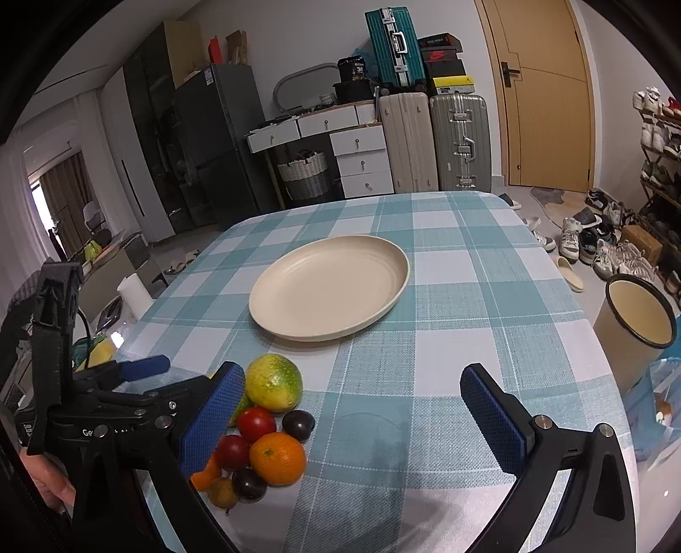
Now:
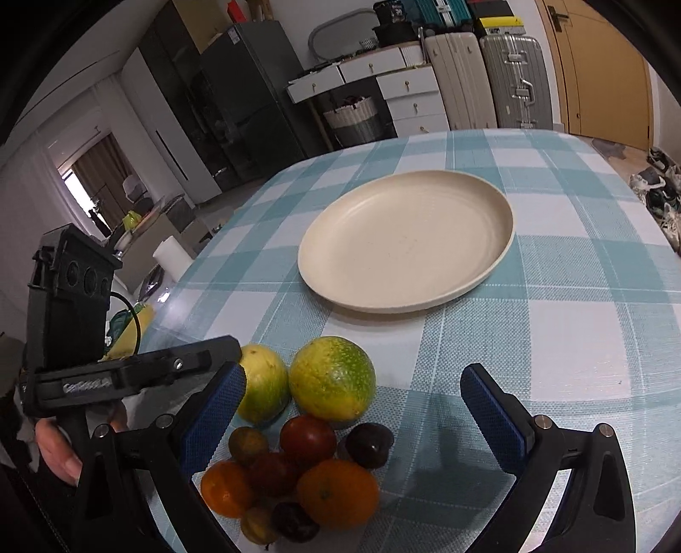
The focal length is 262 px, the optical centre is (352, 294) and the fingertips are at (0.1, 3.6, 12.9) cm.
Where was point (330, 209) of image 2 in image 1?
[276, 264]
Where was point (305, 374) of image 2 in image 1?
[256, 376]
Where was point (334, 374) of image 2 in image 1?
[275, 376]
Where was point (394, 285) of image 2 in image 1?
[319, 322]
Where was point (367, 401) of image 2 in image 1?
[296, 395]
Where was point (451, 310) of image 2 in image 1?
[358, 340]
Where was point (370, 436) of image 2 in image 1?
[300, 417]
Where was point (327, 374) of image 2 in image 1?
[271, 376]
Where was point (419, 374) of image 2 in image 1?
[333, 381]
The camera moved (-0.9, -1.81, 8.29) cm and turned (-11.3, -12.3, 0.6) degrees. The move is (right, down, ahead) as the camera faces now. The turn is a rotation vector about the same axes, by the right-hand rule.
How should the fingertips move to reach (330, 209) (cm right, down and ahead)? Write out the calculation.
Match in image 1: (276, 264)
Lens distortion: small
With the camera's turn undone = (276, 264) rotated by (11.3, 12.3, -0.6) degrees = (332, 212)
Shift in y = 212 - 209 = 3 px, too small to triangulate
Estimated depth ≈ 29.1 cm
Right of the camera ≈ -2.6 cm
Down from the camera ≈ -9.8 cm
From the fingertips = (right, down, depth) - fingertips = (-2.6, -9.8, 29.1) - (0.1, 3.6, 12.9) = (-2.7, -13.4, 16.2) cm
Is that point where the fingertips would close? no
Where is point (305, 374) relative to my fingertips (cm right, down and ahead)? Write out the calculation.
Match in image 1: (256, 376)
Lens distortion: too large to triangulate
Estimated depth ≈ 13.9 cm
Right of the camera ≈ -2.6 cm
Down from the camera ≈ 4.5 cm
From the fingertips = (right, down, depth) - fingertips = (-2.6, 4.5, 13.9) - (0.1, 3.6, 12.9) = (-2.7, 0.9, 1.0) cm
Is that point where the fingertips would close? maybe
